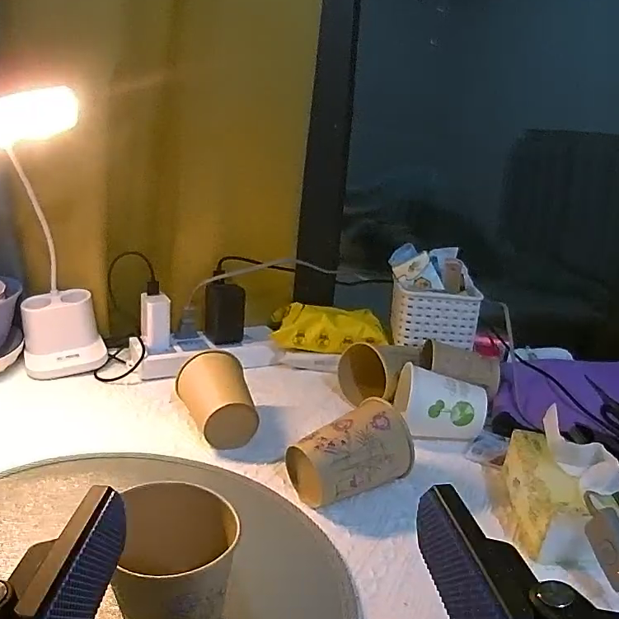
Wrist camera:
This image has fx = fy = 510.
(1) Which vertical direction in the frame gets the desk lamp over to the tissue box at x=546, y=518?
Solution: down
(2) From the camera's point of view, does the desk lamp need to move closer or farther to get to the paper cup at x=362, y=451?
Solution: closer
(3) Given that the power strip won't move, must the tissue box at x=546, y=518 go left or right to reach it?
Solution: left
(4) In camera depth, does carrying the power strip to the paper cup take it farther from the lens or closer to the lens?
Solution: closer
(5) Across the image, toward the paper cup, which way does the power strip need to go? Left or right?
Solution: right
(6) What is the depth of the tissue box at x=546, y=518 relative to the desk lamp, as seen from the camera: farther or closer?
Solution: closer
